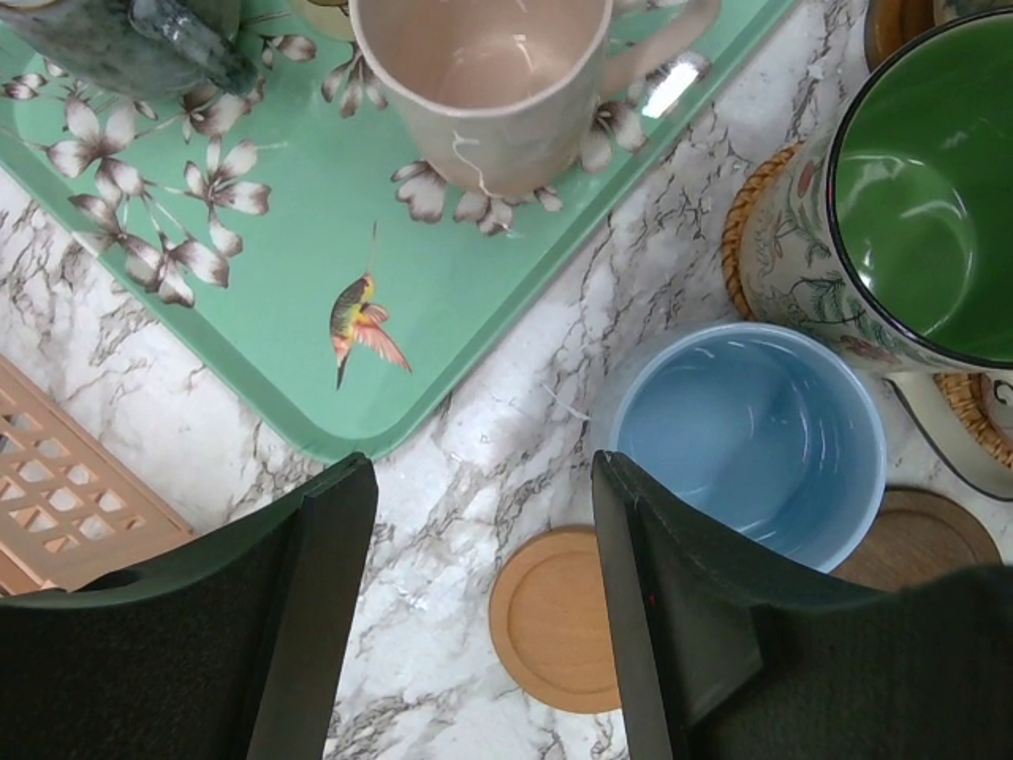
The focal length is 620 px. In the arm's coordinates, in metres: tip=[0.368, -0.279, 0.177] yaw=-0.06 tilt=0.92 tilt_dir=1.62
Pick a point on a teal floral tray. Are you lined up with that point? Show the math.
Teal floral tray: pixel (233, 209)
Going straight down, the gripper lands at: (540, 436)
Gap right in the image ≈ -0.157 m
Gap up in the image ≈ 0.118 m
Image right, in the arm's axes = (cos(yaw), sin(yaw)) = (cos(-0.06), sin(-0.06)) = (0.998, -0.060)
Image up, in the arm's axes = (-sin(yaw), cos(yaw)) = (0.060, 0.998)
Move = gap right * image right + gap up * image up = -0.157 * (0.998, -0.060) + 0.118 * (0.060, 0.998) = (-0.150, 0.127) m
New position = tip + move = (0.368, -0.279) + (-0.150, 0.127) = (0.218, -0.152) m
Length of the move = sqrt((-0.150)^2 + 0.127^2) = 0.197 m
Lined up (within 0.02 m)? 0.197 >= 0.02, so no
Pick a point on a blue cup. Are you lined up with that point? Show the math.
Blue cup: pixel (744, 415)
Going straight down, the gripper lands at: (540, 436)
Gap right in the image ≈ 0.096 m
Gap up in the image ≈ 0.010 m
Image right, in the arm's axes = (cos(yaw), sin(yaw)) = (cos(-0.06), sin(-0.06)) = (0.998, -0.060)
Image up, in the arm's axes = (-sin(yaw), cos(yaw)) = (0.060, 0.998)
Move = gap right * image right + gap up * image up = 0.096 * (0.998, -0.060) + 0.010 * (0.060, 0.998) = (0.096, 0.004) m
New position = tip + move = (0.368, -0.279) + (0.096, 0.004) = (0.464, -0.275) m
Length of the move = sqrt(0.096^2 + 0.004^2) = 0.096 m
Lined up (within 0.02 m)? 0.096 >= 0.02, so no
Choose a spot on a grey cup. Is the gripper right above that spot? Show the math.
Grey cup: pixel (138, 48)
Going straight down, the gripper lands at: (540, 436)
Gap right in the image ≈ -0.164 m
Gap up in the image ≈ 0.168 m
Image right, in the arm's axes = (cos(yaw), sin(yaw)) = (cos(-0.06), sin(-0.06)) = (0.998, -0.060)
Image up, in the arm's axes = (-sin(yaw), cos(yaw)) = (0.060, 0.998)
Move = gap right * image right + gap up * image up = -0.164 * (0.998, -0.060) + 0.168 * (0.060, 0.998) = (-0.154, 0.178) m
New position = tip + move = (0.368, -0.279) + (-0.154, 0.178) = (0.214, -0.101) m
Length of the move = sqrt((-0.154)^2 + 0.178^2) = 0.235 m
Lined up (within 0.02 m)? 0.235 >= 0.02, so no
